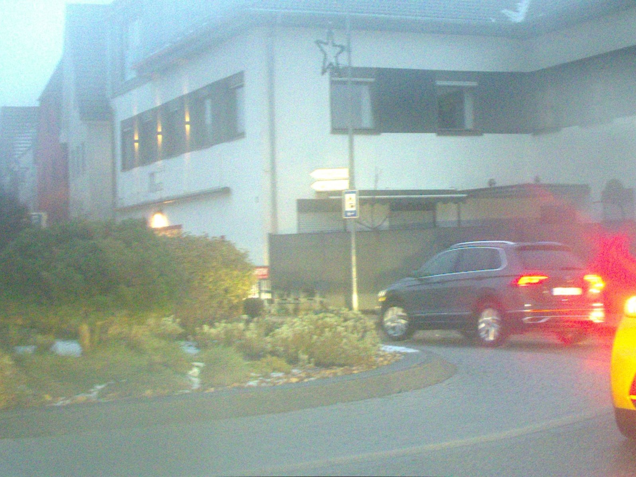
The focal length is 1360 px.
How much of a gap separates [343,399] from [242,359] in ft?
3.20

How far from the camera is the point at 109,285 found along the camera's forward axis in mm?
11367

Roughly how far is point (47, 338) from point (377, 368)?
3269 millimetres

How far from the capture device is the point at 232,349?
466 inches

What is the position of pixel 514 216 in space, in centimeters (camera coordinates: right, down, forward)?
(534, -60, 3690)

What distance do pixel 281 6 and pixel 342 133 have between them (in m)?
3.59

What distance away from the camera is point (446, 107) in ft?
118

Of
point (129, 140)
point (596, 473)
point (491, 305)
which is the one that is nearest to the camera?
point (596, 473)

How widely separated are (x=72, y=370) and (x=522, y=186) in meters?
27.3

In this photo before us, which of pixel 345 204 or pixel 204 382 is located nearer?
pixel 204 382

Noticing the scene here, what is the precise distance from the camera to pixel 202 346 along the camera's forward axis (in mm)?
13520

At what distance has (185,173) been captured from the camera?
41.3m

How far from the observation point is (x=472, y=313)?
70.7 feet

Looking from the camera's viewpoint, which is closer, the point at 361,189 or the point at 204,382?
the point at 204,382

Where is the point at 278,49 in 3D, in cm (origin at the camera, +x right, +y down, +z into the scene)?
(-100, -475, 3446)

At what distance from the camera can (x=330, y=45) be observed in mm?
34961

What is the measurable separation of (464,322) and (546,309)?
6.15ft

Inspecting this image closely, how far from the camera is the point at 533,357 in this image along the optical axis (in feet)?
55.6

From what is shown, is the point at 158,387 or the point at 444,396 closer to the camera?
the point at 158,387

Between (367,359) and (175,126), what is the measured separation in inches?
1165

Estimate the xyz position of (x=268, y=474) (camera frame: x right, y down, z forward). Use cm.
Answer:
(-30, 140, 815)

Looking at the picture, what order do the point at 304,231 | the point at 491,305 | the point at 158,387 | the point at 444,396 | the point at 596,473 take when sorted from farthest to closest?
1. the point at 304,231
2. the point at 491,305
3. the point at 444,396
4. the point at 158,387
5. the point at 596,473

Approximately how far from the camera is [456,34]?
119ft
